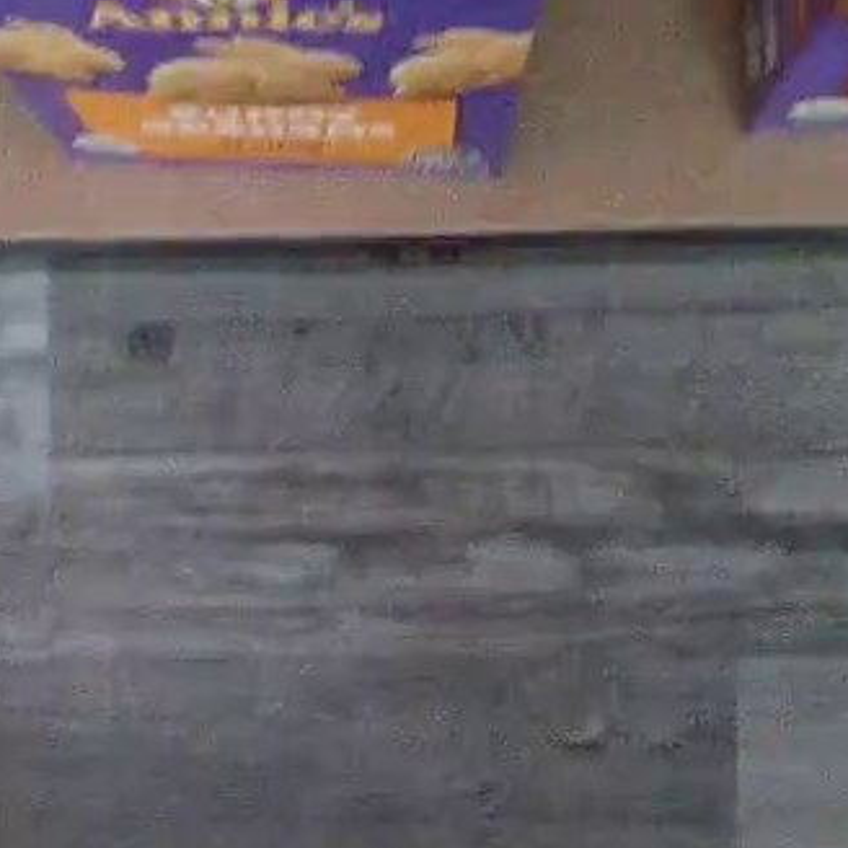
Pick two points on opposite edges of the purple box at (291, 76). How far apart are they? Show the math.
Actual span ≈ 13.2 cm
Edge pixels: (11, 76), (523, 76)
Span in pixels = 523 - 11 = 512 px
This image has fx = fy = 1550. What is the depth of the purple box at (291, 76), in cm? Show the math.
Depth = focal length * actual span / span in pixels = 1550 * 13.2 / 512 = 40.0 cm
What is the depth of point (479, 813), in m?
0.566
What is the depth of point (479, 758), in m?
0.565
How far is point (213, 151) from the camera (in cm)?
47.3
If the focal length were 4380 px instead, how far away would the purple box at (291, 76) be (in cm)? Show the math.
Depth = focal length * actual span / span in pixels = 4380 * 13.2 / 512 = 112.9 cm
